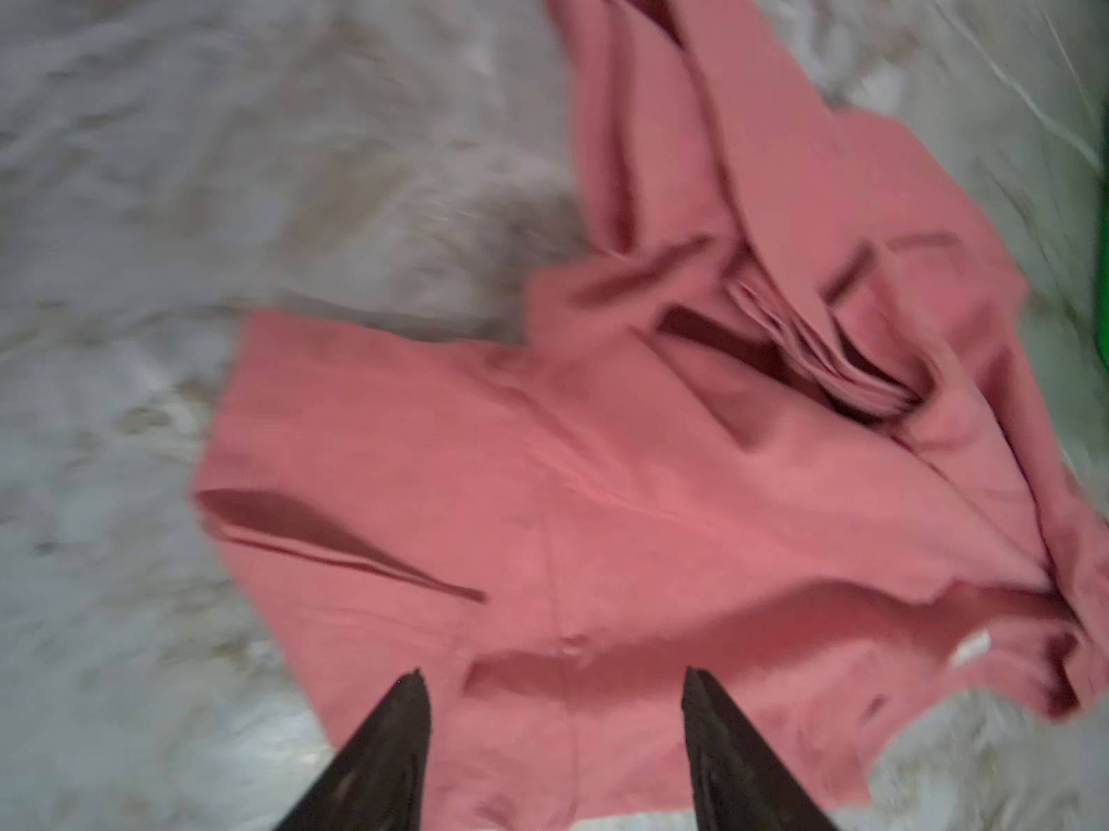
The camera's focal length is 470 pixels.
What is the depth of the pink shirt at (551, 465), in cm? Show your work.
Real size: about 41.5 cm
Edges: (246, 590), (1020, 274)
Size in pixels = sqrt((1020 - 246)^2 + (590 - 274)^2) = 836 px
Distance = focal length * real size / size in pixels = 470 * 41.5 / 836 = 23.3 cm
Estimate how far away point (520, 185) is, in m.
0.212
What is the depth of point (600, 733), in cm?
21.4
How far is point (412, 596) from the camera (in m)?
0.199
